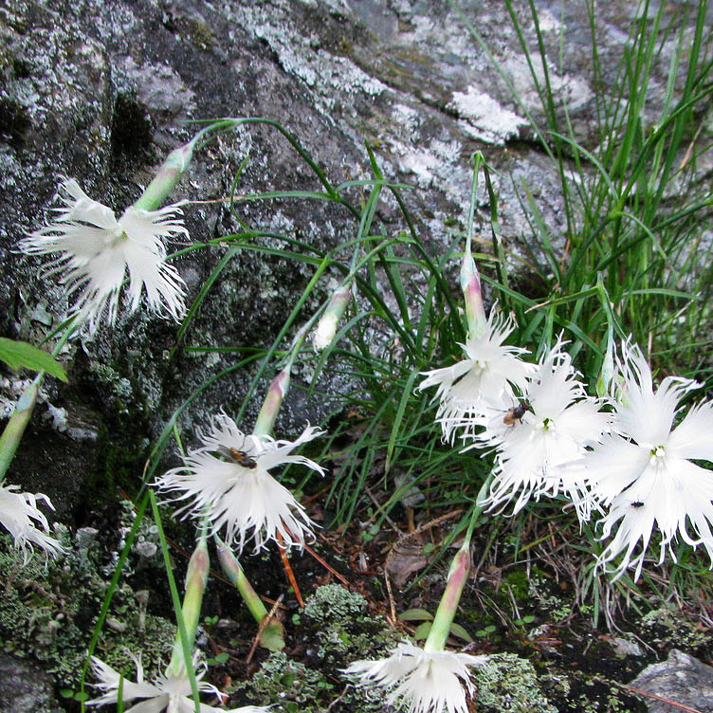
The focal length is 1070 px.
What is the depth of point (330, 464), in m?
0.256
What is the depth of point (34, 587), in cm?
19.6
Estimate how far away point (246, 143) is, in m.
0.254
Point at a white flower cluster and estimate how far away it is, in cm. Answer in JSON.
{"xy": [607, 445], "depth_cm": 18.5}
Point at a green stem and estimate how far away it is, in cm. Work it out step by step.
Position in the image: (191, 608)
Opposite edges: (178, 671), (204, 538)
Size in pixels = √((204 − 178)² + (671 − 538)²) = 136 px
Physical size ≈ 2.3 cm
Distance = focal length × physical size ÷ size in pixels = 1070 × 2.3 ÷ 136 = 18.1 cm
